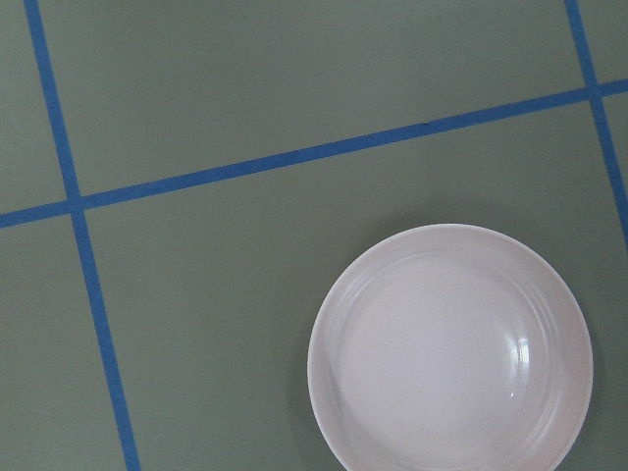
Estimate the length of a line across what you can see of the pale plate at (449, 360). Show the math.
Physical span: about 20.7 cm
Edges: (309, 347), (591, 347)
Span in pixels = 591 - 309 = 282 px
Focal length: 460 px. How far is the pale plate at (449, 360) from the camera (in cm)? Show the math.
Depth = focal length * physical span / span in pixels = 460 * 20.7 / 282 = 33.8 cm
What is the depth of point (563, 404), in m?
0.338
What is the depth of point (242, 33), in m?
0.345
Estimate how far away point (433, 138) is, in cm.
34.8
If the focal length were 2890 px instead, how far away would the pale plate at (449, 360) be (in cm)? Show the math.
Depth = focal length * physical span / span in pixels = 2890 * 20.7 / 282 = 212.1 cm
